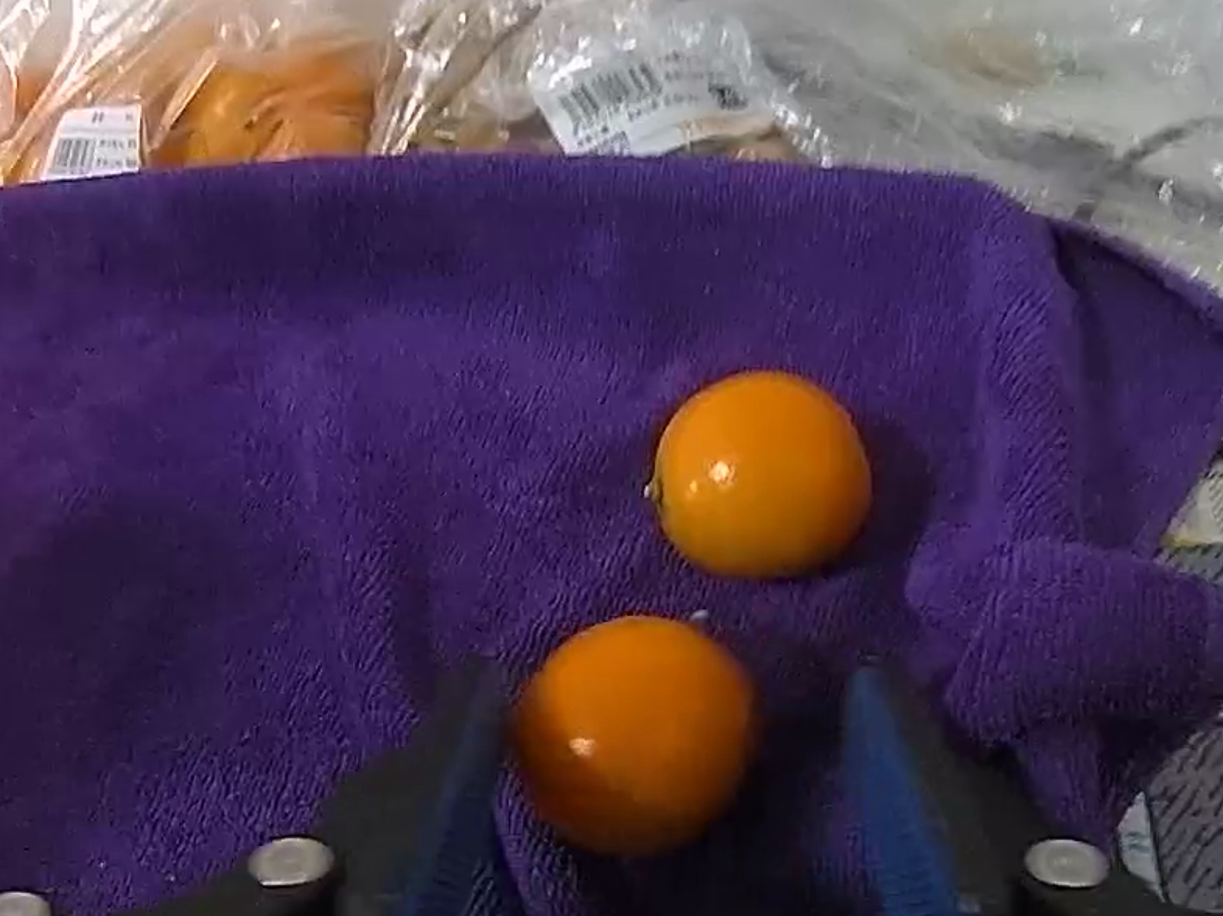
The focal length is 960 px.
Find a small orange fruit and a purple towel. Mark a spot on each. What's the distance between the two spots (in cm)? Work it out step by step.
Small orange fruit: pixel (637, 722), depth ≈ 11.6 cm
Purple towel: pixel (273, 440), depth ≈ 18.8 cm
Difference in the image plane ≈ 8.7 cm
Depth difference = 18.8 − 11.6 = 7.2 cm
Total distance = √(difference in the image plane² + depth difference²) = √(8.7² + 7.2²) = 11.3 cm
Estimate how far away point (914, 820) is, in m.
0.084
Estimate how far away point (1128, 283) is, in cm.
17.6
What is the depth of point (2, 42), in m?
0.262
